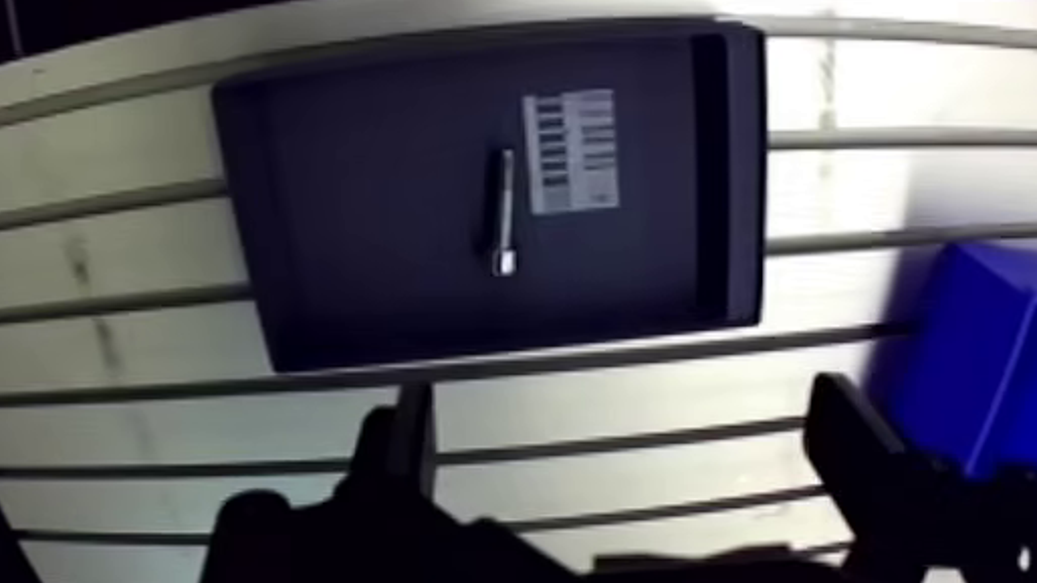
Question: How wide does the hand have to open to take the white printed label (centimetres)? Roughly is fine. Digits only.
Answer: 4

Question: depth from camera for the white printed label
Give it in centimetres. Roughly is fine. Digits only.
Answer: 31

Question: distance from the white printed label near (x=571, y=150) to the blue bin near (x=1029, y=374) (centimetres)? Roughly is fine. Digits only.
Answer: 30

